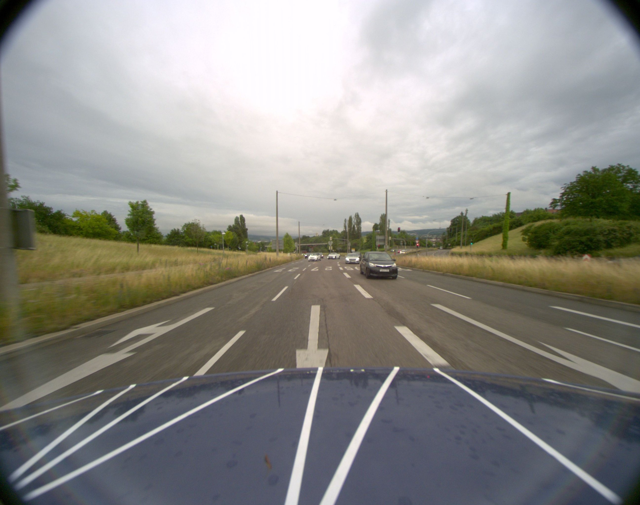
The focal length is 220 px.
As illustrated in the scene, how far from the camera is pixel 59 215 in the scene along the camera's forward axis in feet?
154

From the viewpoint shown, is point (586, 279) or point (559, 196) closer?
point (586, 279)

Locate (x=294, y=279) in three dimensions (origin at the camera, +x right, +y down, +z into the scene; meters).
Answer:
(-1.72, 1.53, 14.32)

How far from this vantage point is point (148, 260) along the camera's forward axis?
55.9 ft

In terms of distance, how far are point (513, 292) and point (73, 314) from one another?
545 inches

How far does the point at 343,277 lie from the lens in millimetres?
13951

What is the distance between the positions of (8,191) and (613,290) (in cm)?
2560

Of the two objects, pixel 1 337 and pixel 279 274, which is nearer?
pixel 1 337

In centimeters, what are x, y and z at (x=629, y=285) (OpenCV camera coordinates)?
(922, 92, 672)

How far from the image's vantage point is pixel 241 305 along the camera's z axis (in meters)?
7.33

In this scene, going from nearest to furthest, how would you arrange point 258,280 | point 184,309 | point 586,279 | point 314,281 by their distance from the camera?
point 184,309, point 586,279, point 314,281, point 258,280

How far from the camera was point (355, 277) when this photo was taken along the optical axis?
46.1 feet

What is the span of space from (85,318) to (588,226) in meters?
42.2

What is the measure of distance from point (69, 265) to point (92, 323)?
11.5 metres

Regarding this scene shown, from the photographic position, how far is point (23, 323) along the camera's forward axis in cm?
446

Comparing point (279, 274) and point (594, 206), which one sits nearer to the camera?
point (279, 274)

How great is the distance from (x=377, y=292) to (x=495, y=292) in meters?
4.97

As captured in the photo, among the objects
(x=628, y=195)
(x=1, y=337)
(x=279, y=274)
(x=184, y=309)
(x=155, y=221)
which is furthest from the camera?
(x=628, y=195)

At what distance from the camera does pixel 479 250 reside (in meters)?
45.6

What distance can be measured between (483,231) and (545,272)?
7880 cm

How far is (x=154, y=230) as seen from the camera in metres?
22.3

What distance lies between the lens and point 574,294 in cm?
760

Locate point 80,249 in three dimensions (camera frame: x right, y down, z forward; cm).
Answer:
(-1842, -41, 1721)
